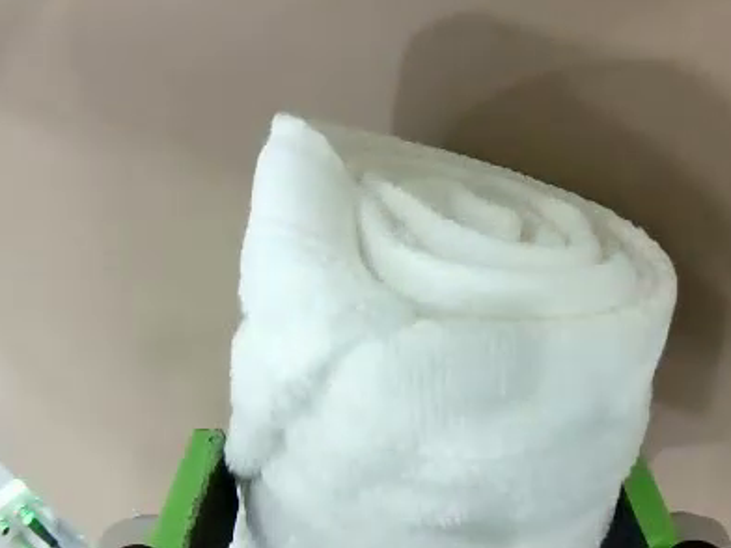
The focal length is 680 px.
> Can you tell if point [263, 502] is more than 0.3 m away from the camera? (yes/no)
no
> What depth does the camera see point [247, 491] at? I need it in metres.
0.129 m
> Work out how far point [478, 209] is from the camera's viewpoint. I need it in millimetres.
111 mm
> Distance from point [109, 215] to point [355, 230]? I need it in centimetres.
14.9 cm
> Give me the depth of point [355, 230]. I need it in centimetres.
10.9 cm
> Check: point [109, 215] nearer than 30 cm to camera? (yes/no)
yes
